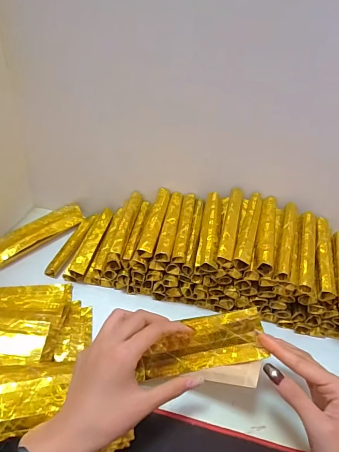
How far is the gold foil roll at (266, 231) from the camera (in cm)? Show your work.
Opposite edges: (267, 197), (264, 275)
Physical size ≈ 10.0 cm
Apparent size = √((267 − 264)² + (275 − 197)²) = 78 px
Focal length ≈ 350 px
Depth = focal length × physical size / apparent size = 350 × 10.0 / 78 = 44.9 cm
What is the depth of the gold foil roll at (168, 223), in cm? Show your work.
Opposite edges: (178, 192), (160, 262)
Physical size ≈ 9.9 cm
Apparent size = √((178 − 160)² + (262 − 192)²) = 72 px
Depth = focal length × physical size / apparent size = 350 × 9.9 / 72 = 48.1 cm
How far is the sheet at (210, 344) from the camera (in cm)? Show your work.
Opposite edges: (136, 375), (266, 351)
Physical size ≈ 14.1 cm
Apparent size = √((266 − 136)² + (375 − 351)²) = 132 px
Depth = focal length × physical size / apparent size = 350 × 14.1 / 132 = 37.4 cm
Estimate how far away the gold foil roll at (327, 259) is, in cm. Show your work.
Opposite edges: (321, 217), (328, 301)
Physical size ≈ 10.6 cm
Apparent size = √((328 − 321)² + (301 − 217)²) = 84 px
Depth = focal length × physical size / apparent size = 350 × 10.6 / 84 = 44.2 cm
